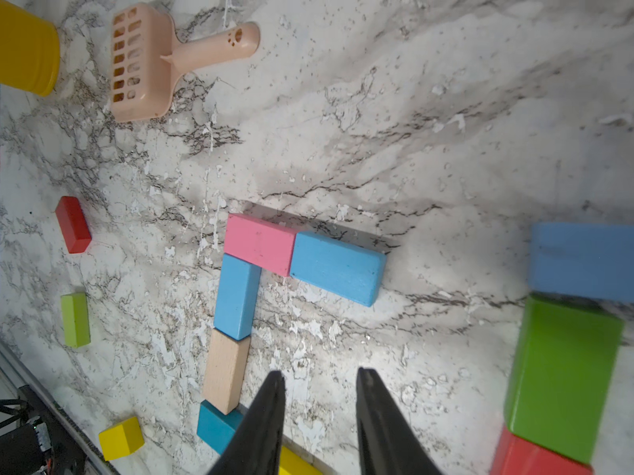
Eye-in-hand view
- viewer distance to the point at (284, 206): 19.4 centimeters.
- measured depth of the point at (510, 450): 12.6 centimeters.
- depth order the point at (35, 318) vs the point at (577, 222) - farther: The point at (35, 318).
